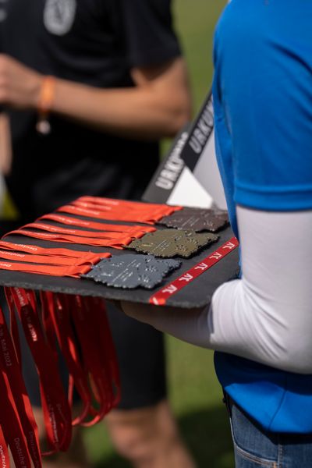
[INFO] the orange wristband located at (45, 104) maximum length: 0.08 meters
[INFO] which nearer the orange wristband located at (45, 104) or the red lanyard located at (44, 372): The red lanyard
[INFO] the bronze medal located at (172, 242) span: 0.08 meters
